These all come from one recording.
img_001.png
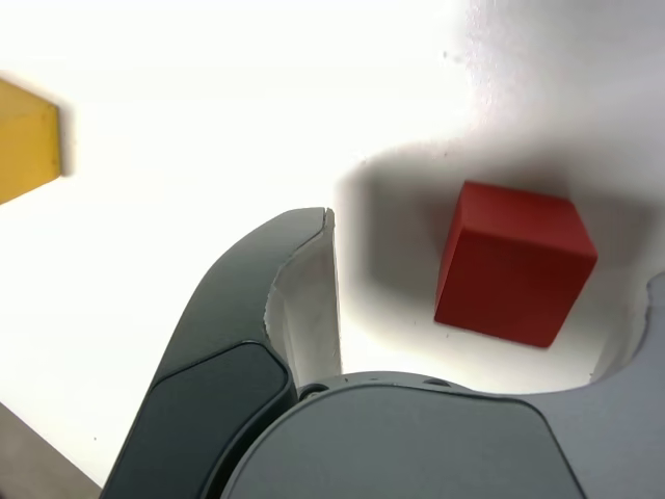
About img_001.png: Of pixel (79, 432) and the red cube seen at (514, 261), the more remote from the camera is pixel (79, 432).
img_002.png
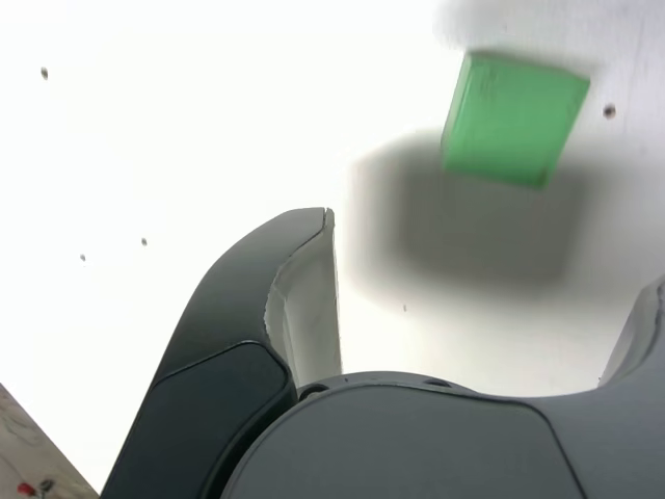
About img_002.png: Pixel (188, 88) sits 20.7 cm from the camera.
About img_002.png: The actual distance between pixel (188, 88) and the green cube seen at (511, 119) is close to 15.5 cm.
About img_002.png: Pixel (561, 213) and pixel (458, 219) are 4.8 cm apart.
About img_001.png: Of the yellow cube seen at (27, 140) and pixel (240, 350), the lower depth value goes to pixel (240, 350).
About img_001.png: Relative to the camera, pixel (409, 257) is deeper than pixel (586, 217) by 3.1 cm.
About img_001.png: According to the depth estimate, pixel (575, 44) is 12.4 cm from the camera.
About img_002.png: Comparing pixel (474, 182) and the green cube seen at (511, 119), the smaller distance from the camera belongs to the green cube seen at (511, 119).
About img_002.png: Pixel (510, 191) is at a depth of 19.5 cm.
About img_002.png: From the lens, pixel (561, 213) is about 19.4 cm away.
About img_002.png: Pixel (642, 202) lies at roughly 18.3 cm from the camera.
